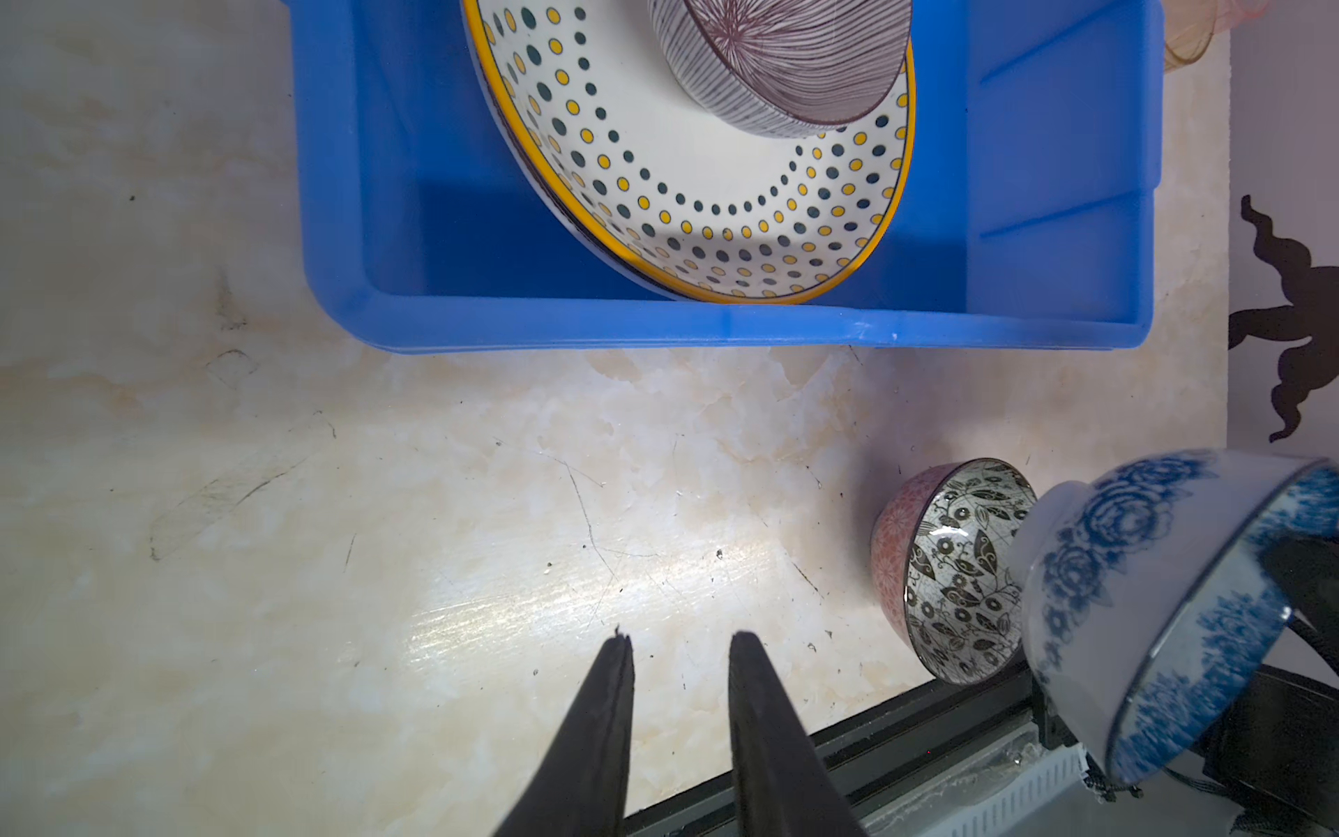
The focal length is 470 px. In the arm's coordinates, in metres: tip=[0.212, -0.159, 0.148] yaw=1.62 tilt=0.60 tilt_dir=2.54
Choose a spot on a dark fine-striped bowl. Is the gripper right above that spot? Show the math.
Dark fine-striped bowl: pixel (788, 65)
Going straight down, the gripper lands at: (557, 514)
Offset right in the picture ≈ 0.091 m
Offset up in the picture ≈ 0.188 m
Picture right, in the arm's axes = (cos(yaw), sin(yaw)) = (cos(1.62), sin(1.62)) = (-0.049, 0.999)
Picture up, in the arm's axes = (-sin(yaw), cos(yaw)) = (-0.999, -0.049)
Move = offset right * picture right + offset up * picture up = 0.091 * (-0.049, 0.999) + 0.188 * (-0.999, -0.049) = (-0.192, 0.082) m
Goal = tip + move = (0.212, -0.159) + (-0.192, 0.082) = (0.020, -0.077) m
Distance to move = sqrt((-0.192)^2 + 0.082^2) = 0.209 m
Lined up (within 0.02 m)? 0.209 >= 0.02, so no
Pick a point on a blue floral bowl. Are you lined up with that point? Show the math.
Blue floral bowl: pixel (1155, 608)
Going straight down, the gripper lands at: (557, 514)
Offset right in the picture ≈ 0.142 m
Offset up in the picture ≈ -0.006 m
Picture right, in the arm's axes = (cos(yaw), sin(yaw)) = (cos(1.62), sin(1.62)) = (-0.049, 0.999)
Picture up, in the arm's axes = (-sin(yaw), cos(yaw)) = (-0.999, -0.049)
Move = offset right * picture right + offset up * picture up = 0.142 * (-0.049, 0.999) + (-0.006) * (-0.999, -0.049) = (-0.001, 0.142) m
Goal = tip + move = (0.212, -0.159) + (-0.001, 0.142) = (0.211, -0.017) m
Distance to move = sqrt((-0.001)^2 + 0.142^2) = 0.142 m
Lined up (within 0.02 m)? 0.142 >= 0.02, so no
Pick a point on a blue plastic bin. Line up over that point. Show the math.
Blue plastic bin: pixel (1011, 257)
Going straight down, the gripper lands at: (557, 514)
Offset right in the picture ≈ 0.279 m
Offset up in the picture ≈ 0.134 m
Picture right, in the arm's axes = (cos(yaw), sin(yaw)) = (cos(1.62), sin(1.62)) = (-0.049, 0.999)
Picture up, in the arm's axes = (-sin(yaw), cos(yaw)) = (-0.999, -0.049)
Move = offset right * picture right + offset up * picture up = 0.279 * (-0.049, 0.999) + 0.134 * (-0.999, -0.049) = (-0.148, 0.272) m
Goal = tip + move = (0.212, -0.159) + (-0.148, 0.272) = (0.064, 0.113) m
Distance to move = sqrt((-0.148)^2 + 0.272^2) = 0.310 m
Lined up already (within 0.02 m)? 0.310 >= 0.02, so no
